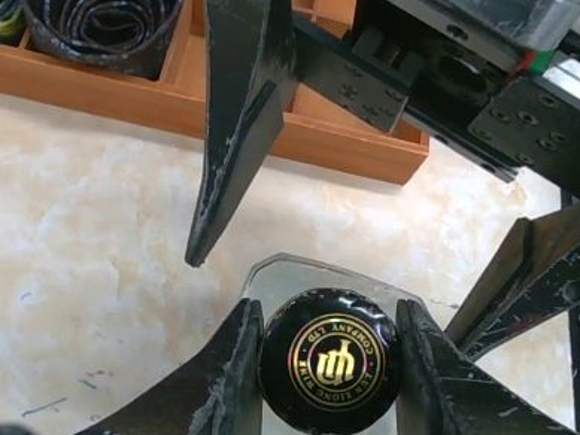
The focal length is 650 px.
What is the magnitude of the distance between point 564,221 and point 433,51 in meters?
0.064

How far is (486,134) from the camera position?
0.184 metres

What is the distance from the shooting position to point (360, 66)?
0.196m

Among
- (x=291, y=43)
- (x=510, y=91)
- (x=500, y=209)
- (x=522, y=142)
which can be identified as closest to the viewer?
(x=510, y=91)

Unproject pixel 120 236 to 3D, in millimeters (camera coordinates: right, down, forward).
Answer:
(-106, 12, 413)

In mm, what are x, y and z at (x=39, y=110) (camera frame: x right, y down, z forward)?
(-164, -70, 436)

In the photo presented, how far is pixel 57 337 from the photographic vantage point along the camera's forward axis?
15.11 inches

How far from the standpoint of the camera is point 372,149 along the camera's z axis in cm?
42.1

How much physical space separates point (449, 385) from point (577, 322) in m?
0.394

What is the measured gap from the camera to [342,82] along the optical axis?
216mm

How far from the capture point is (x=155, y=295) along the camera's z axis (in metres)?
0.402

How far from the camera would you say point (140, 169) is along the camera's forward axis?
1.416 ft

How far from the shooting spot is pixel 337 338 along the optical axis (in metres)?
0.123

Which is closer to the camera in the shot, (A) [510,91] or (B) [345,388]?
(B) [345,388]

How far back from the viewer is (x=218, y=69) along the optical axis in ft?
0.613

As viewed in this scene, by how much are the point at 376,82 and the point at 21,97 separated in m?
0.314

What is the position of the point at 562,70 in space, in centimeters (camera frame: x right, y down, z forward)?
(6.3, -3.4, 14.4)

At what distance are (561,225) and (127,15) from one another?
334 mm

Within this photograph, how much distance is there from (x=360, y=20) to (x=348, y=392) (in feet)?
0.390

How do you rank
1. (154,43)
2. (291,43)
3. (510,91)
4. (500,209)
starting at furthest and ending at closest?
1. (500,209)
2. (154,43)
3. (291,43)
4. (510,91)

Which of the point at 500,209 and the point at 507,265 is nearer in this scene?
the point at 507,265

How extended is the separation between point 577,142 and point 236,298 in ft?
0.928

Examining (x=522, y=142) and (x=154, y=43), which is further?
(x=154, y=43)
